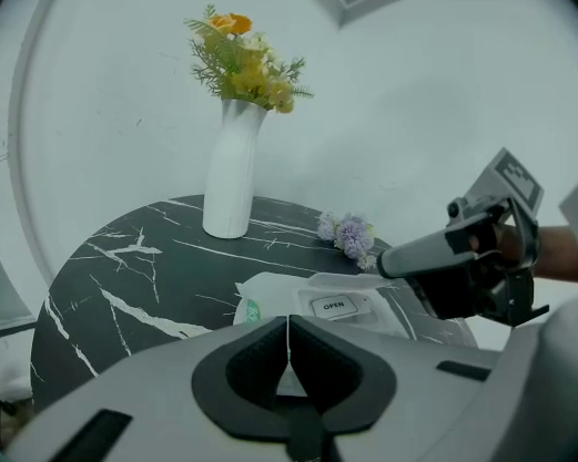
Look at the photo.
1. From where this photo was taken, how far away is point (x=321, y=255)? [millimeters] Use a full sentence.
In camera coordinates, point (x=321, y=255) has a depth of 353 millimetres.
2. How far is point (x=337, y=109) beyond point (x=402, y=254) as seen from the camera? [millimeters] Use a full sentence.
The camera's distance to point (x=337, y=109) is greater than its distance to point (x=402, y=254) by 494 millimetres.
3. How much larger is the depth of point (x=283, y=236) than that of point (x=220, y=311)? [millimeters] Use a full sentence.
The additional distance from the camera to point (x=283, y=236), beyond point (x=220, y=311), is 214 millimetres.
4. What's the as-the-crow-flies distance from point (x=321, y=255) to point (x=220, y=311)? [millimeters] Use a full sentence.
The distance separating point (x=321, y=255) and point (x=220, y=311) is roughly 238 millimetres.
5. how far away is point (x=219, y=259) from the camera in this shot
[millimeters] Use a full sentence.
The distance between the lens and point (x=219, y=259) is 251 millimetres.
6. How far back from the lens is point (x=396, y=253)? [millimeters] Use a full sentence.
From where the picture was taken, point (x=396, y=253) is about 124 millimetres away.
